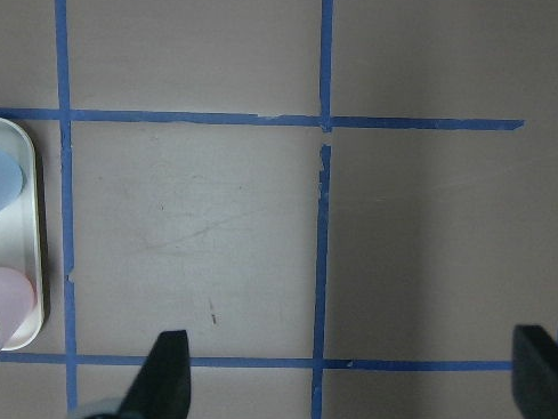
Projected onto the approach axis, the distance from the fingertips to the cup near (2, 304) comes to 10.6 in.
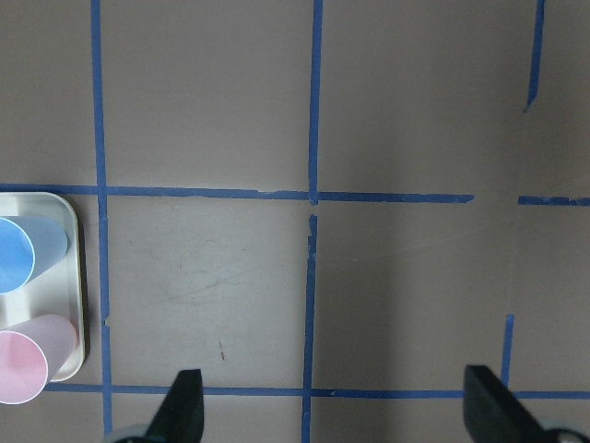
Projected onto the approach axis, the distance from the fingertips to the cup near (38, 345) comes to 9.7 in.
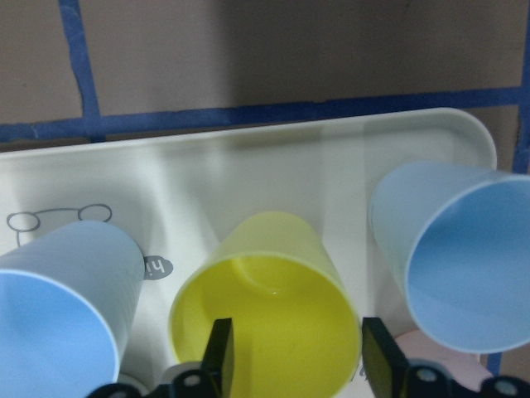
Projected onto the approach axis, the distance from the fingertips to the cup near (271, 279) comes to 2.6 in.
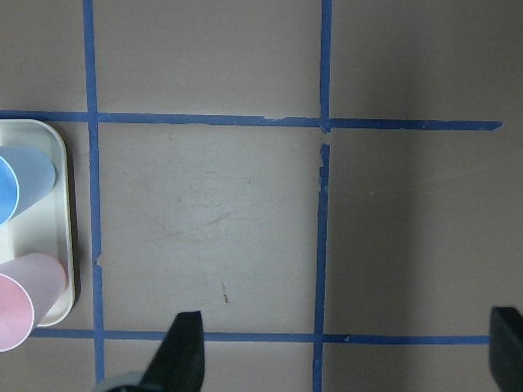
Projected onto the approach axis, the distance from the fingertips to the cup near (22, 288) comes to 9.7 in.
